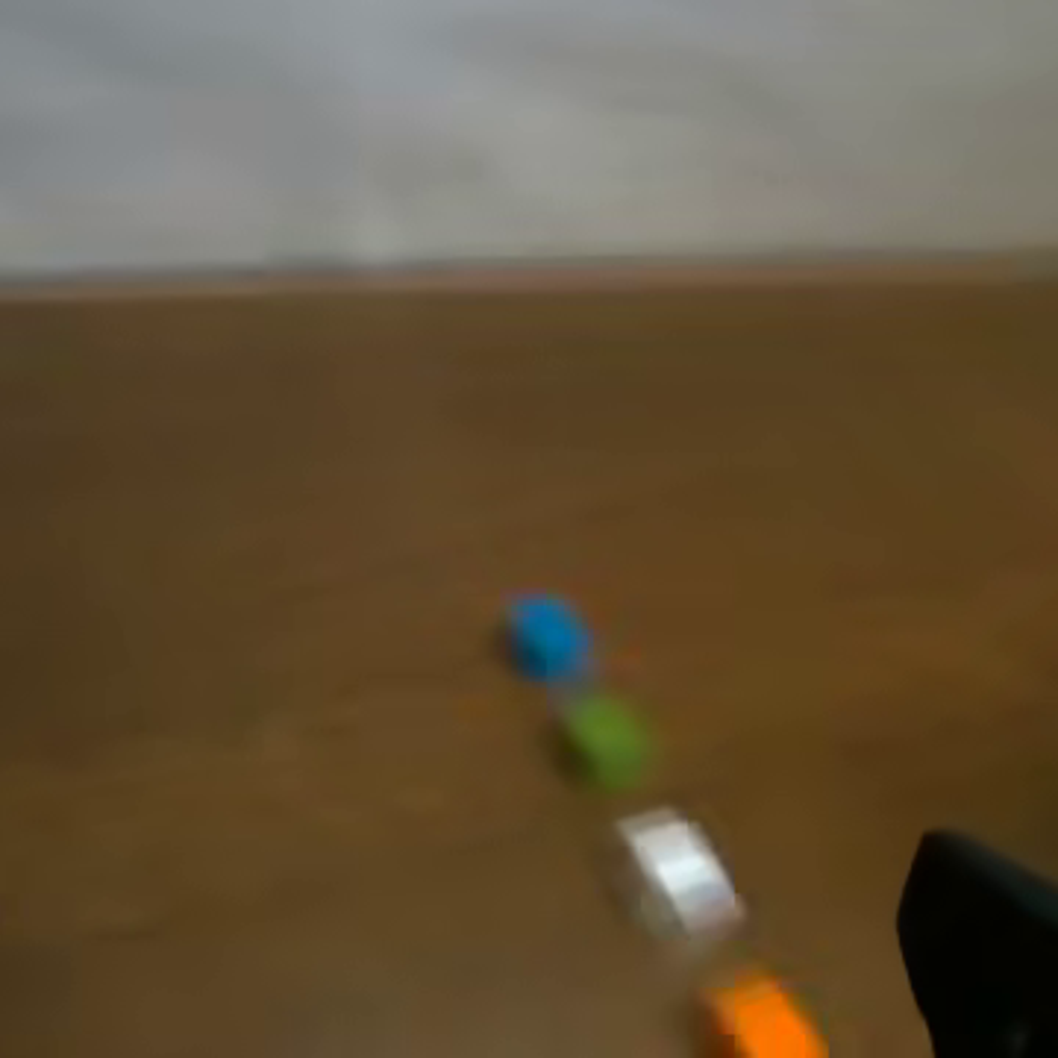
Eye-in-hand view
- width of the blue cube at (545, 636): 4cm
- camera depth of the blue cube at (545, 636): 43cm
